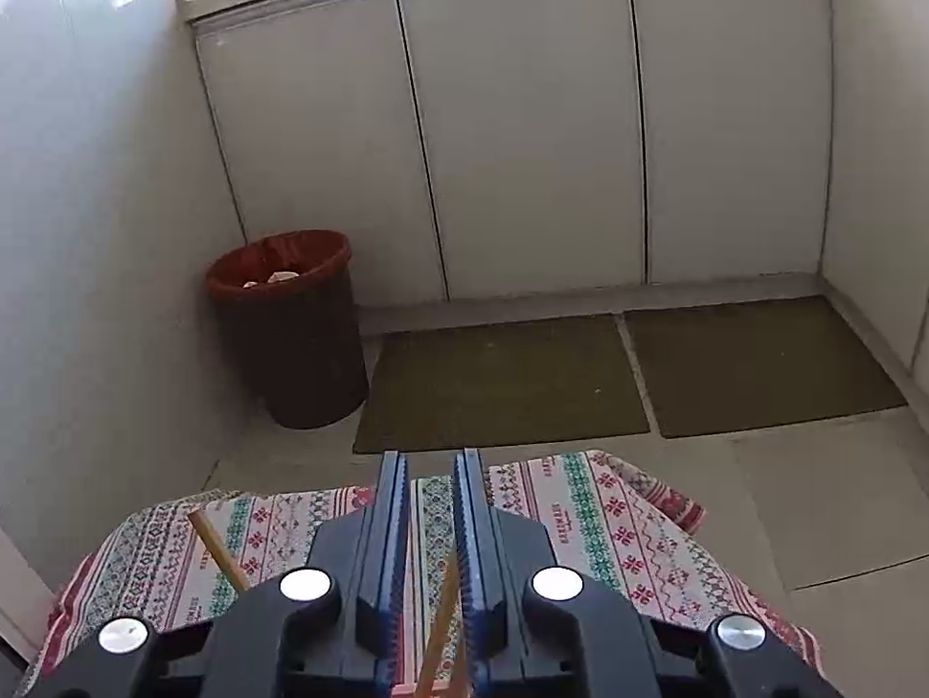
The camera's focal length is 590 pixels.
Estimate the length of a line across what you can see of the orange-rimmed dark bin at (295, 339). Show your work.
Real size ≈ 36.7 cm
Opposite edges: (274, 235), (298, 428)
Apparent size = √((298 - 274)² + (428 - 235)²) = 194 px
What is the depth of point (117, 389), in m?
0.74
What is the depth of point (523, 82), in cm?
95.7
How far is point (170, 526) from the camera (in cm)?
51.0
